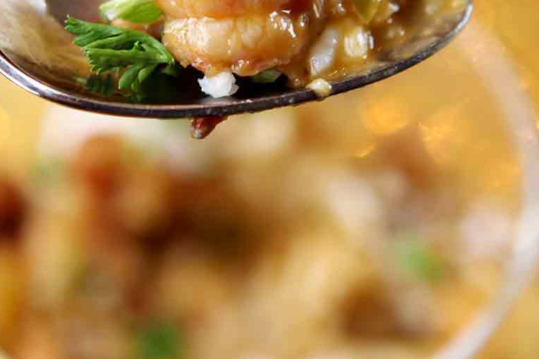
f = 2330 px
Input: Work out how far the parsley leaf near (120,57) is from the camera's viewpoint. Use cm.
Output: ~24.5 cm
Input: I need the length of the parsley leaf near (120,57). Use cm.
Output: ~1.3 cm
